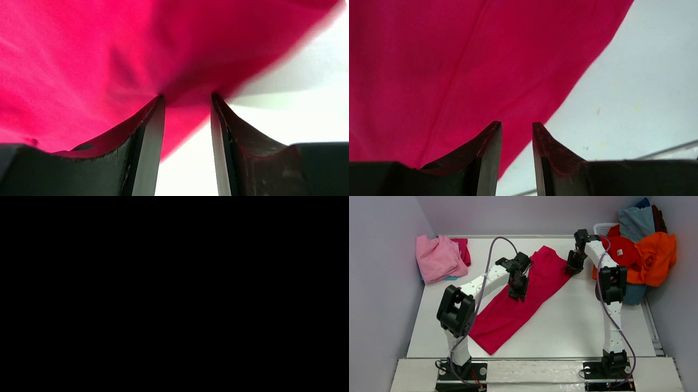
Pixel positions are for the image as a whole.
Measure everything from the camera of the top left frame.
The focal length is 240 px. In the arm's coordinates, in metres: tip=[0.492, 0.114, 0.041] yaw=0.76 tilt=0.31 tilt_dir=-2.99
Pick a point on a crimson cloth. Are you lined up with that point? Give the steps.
Crimson cloth: at (121, 29)
Spot straight below the gripper: (187, 99)
Gap right in the image: about -0.032 m
Gap up in the image: about 0.048 m
Image right, in the arm's axes = (cos(yaw), sin(yaw)) = (cos(0.76), sin(0.76)) = (0.725, 0.689)
Image up, in the arm's axes = (-sin(yaw), cos(yaw)) = (-0.689, 0.725)
Move = gap right * image right + gap up * image up = -0.032 * (0.725, 0.689) + 0.048 * (-0.689, 0.725) = (-0.056, 0.013) m
Target = tip + move = (0.492, 0.114) + (-0.056, 0.013) = (0.436, 0.127) m
Distance to move = sqrt((-0.056)^2 + 0.013^2) = 0.057 m
Lined up (within 0.02 m)? 0.057 >= 0.02, so no
